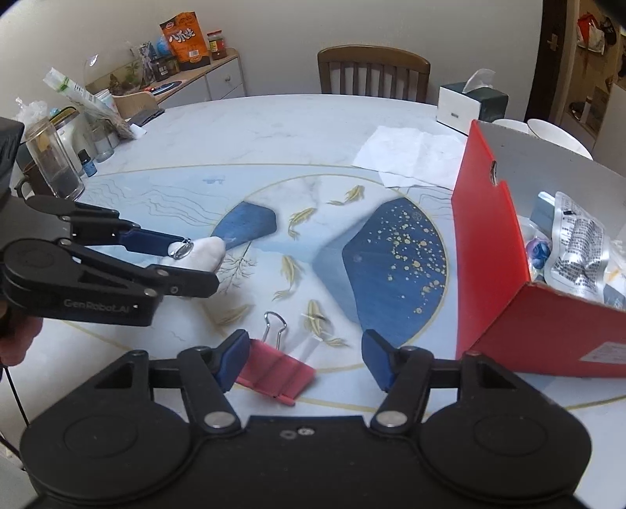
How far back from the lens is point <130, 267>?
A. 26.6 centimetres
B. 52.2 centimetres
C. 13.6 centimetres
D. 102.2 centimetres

C.

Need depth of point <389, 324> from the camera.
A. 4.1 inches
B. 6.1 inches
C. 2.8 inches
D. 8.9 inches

D.

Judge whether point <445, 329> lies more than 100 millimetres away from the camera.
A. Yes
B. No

A.

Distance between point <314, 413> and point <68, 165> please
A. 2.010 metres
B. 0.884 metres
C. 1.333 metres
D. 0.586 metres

D.

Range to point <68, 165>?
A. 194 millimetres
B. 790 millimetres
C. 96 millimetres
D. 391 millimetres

D.

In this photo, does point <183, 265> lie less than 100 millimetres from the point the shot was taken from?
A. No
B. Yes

A.

